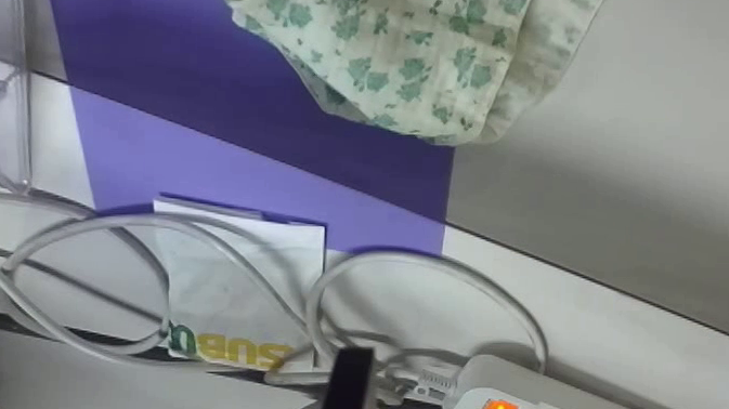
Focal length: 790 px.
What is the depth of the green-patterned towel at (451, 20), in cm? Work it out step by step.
Actual span ~ 20.2 cm
Edges: (236, 20), (590, 20)
Span in pixels = 590 - 236 = 354 px
Depth = focal length * actual span / span in pixels = 790 * 20.2 / 354 = 45.1 cm
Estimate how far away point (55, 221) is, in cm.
59.7
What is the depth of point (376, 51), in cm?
43.0
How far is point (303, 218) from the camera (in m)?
0.57
